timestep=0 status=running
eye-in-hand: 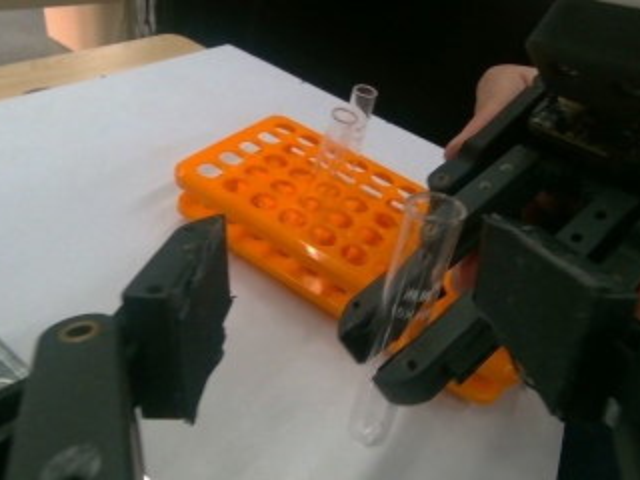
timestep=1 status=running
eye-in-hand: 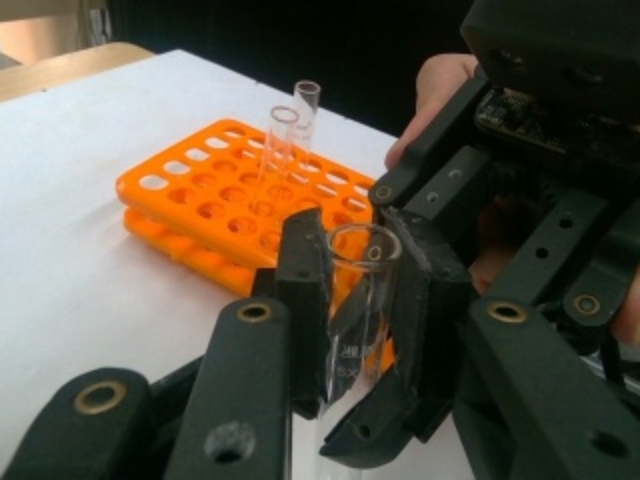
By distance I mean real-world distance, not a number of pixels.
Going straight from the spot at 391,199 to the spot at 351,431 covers 7 centimetres.
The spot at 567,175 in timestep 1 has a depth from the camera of 11 centimetres.
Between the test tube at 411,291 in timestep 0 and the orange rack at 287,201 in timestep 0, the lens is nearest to the test tube.
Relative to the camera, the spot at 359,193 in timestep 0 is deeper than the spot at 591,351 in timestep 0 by 23 centimetres.
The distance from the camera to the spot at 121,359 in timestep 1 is 23 centimetres.
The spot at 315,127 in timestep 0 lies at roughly 46 centimetres from the camera.
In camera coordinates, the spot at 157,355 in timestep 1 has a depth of 23 centimetres.
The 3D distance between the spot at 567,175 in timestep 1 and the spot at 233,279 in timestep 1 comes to 19 centimetres.
